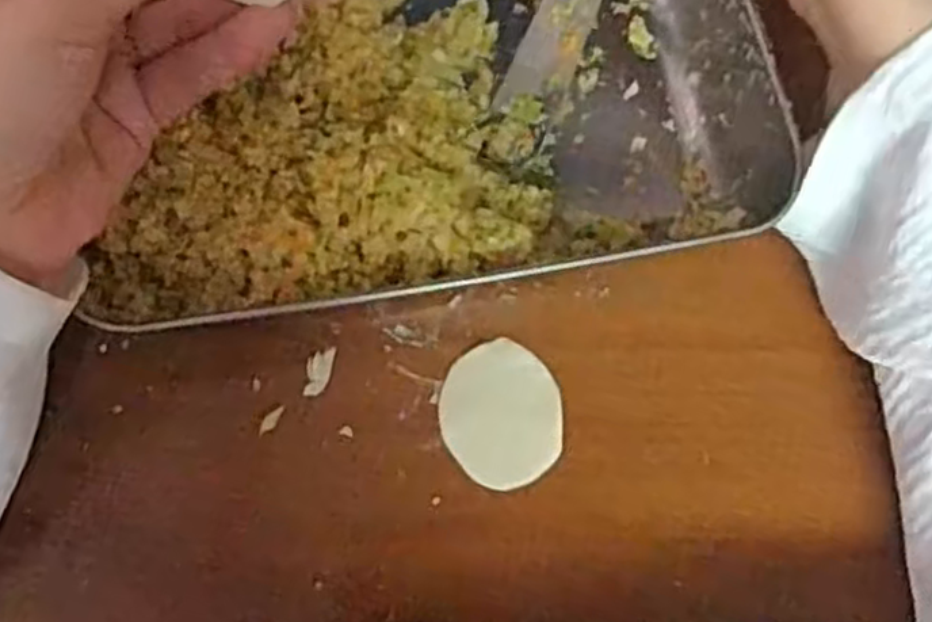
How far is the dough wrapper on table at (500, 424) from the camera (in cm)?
33.1
